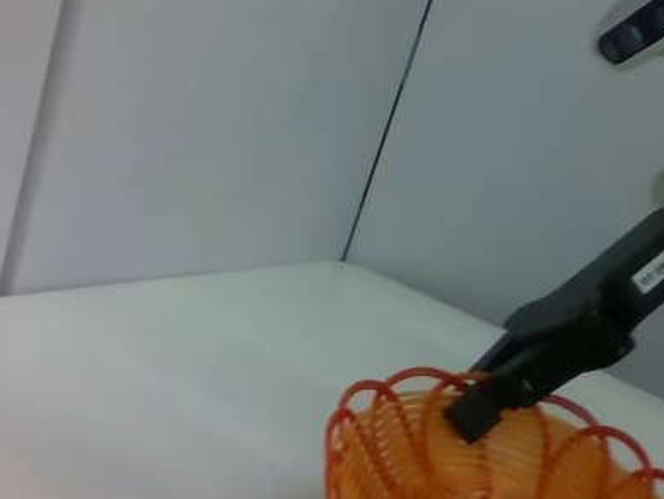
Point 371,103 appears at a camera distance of 84.2 centimetres.
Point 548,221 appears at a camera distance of 85.1 centimetres.
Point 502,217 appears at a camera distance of 86.6 centimetres.
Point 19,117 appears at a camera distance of 52.6 centimetres.
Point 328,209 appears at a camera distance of 85.1 centimetres.
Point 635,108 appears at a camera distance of 81.2 centimetres.
